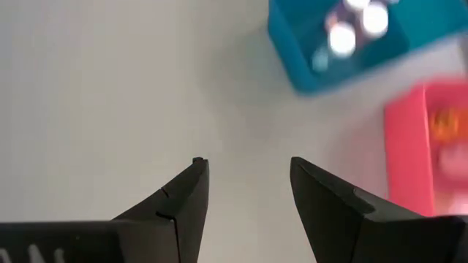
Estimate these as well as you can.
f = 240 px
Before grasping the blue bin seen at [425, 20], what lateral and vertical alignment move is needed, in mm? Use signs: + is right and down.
221, -78
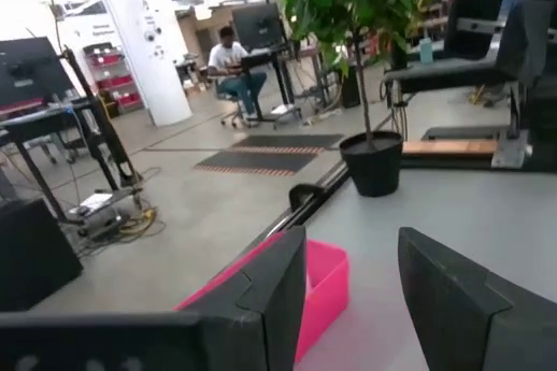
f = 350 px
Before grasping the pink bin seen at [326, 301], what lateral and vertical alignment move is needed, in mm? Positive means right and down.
-6, 197
